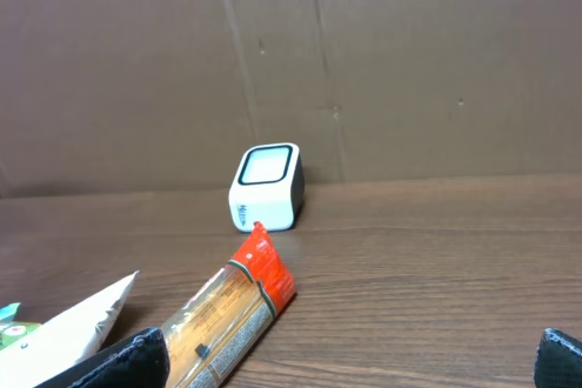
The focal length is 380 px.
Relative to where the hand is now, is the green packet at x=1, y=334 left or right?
Left
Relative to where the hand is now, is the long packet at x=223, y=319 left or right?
Left
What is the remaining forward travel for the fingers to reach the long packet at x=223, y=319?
Around 0.170 metres
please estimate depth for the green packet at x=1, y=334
Around 0.347 metres
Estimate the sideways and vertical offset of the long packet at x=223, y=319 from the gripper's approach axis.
Left by 0.102 metres, then down by 0.136 metres
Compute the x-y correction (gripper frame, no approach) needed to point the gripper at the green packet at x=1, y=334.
Left by 0.320 metres, then down by 0.177 metres
